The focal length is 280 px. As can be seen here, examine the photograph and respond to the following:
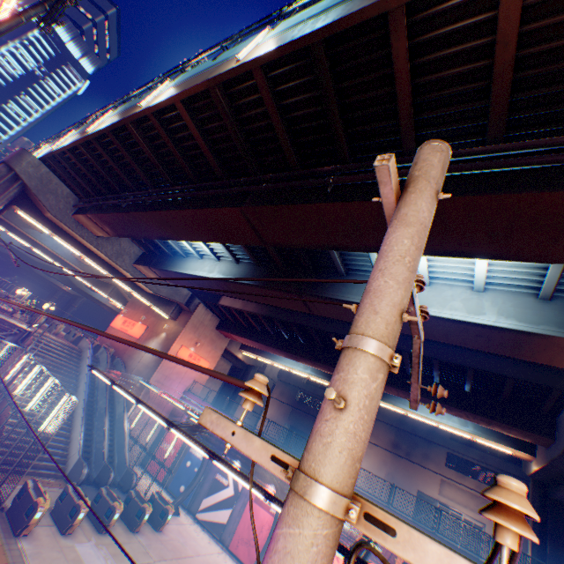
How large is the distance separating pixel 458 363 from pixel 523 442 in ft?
32.1

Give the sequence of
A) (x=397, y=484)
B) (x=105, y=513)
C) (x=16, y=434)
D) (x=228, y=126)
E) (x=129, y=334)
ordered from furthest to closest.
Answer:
(x=397, y=484), (x=129, y=334), (x=16, y=434), (x=105, y=513), (x=228, y=126)

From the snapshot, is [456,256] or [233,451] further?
[233,451]

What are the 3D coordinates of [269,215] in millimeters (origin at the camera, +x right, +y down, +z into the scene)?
(-441, -2295, 9727)

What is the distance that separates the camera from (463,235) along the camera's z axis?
6930mm

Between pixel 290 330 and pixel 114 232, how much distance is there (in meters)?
15.5

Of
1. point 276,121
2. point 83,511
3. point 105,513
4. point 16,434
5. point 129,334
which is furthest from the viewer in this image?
point 129,334

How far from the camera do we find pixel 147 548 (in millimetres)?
14984

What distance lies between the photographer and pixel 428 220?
4.84 ft

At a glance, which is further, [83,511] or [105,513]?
[105,513]

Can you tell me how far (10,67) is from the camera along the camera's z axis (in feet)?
226

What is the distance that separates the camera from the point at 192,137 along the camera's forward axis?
1085 centimetres

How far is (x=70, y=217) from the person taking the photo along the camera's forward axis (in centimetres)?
1961

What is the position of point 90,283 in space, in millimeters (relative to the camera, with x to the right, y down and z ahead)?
(-23577, 163, 34688)

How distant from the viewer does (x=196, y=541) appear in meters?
18.1

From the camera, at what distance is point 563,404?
48.7 ft

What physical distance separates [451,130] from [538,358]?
27.5 ft

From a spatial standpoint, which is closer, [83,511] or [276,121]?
[276,121]

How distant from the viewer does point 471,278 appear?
10.1m

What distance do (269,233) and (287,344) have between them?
16907mm

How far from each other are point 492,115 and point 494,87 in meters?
0.51

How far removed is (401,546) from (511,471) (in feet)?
139

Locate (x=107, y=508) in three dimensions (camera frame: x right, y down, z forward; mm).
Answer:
(-9205, 11955, 14914)
